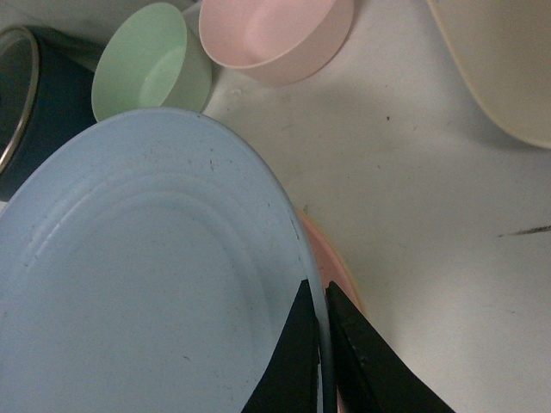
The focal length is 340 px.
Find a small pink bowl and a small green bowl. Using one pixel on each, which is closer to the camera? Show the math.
Small pink bowl: at (271, 33), depth ≈ 27.0 cm
Small green bowl: at (150, 64), depth ≈ 33.1 cm
Depths: 27.0 < 33.1
Closer to the camera: small pink bowl
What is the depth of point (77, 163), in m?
0.18
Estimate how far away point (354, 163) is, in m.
0.22
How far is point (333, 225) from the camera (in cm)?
22.1
